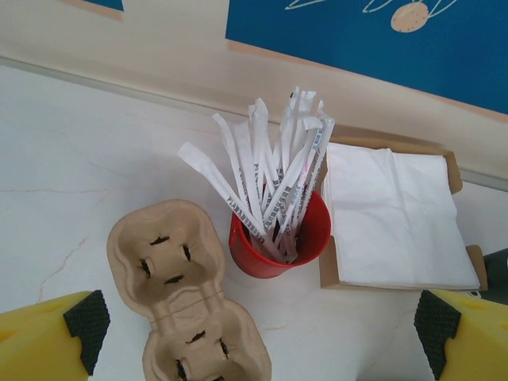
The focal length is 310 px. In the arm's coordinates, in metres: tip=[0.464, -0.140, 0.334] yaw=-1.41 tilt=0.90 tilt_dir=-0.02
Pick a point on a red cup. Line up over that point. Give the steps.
Red cup: at (316, 225)
Where the gripper would land: (207, 324)
Offset right in the image: about 0.117 m
Offset up in the image: about 0.105 m
Image right, in the arm's axes = (cos(yaw), sin(yaw)) = (cos(-1.41), sin(-1.41)) = (0.160, -0.987)
Image up, in the arm's axes = (-sin(yaw), cos(yaw)) = (0.987, 0.160)
Move = offset right * image right + offset up * image up = 0.117 * (0.160, -0.987) + 0.105 * (0.987, 0.160) = (0.122, -0.099) m
Target = tip + move = (0.464, -0.140) + (0.122, -0.099) = (0.586, -0.239) m
Distance to move = sqrt(0.122^2 + (-0.099)^2) = 0.157 m
Lined up before moving (within 0.02 m)? 0.157 >= 0.02, so no
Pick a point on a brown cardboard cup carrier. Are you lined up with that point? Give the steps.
Brown cardboard cup carrier: at (164, 248)
Where the gripper would land: (207, 324)
Offset right in the image: about -0.050 m
Offset up in the image: about 0.078 m
Image right, in the arm's axes = (cos(yaw), sin(yaw)) = (cos(-1.41), sin(-1.41)) = (0.160, -0.987)
Image up, in the arm's axes = (-sin(yaw), cos(yaw)) = (0.987, 0.160)
Move = offset right * image right + offset up * image up = -0.050 * (0.160, -0.987) + 0.078 * (0.987, 0.160) = (0.069, 0.062) m
Target = tip + move = (0.464, -0.140) + (0.069, 0.062) = (0.533, -0.078) m
Distance to move = sqrt(0.069^2 + 0.062^2) = 0.093 m
Lined up (within 0.02 m)? 0.093 >= 0.02, so no
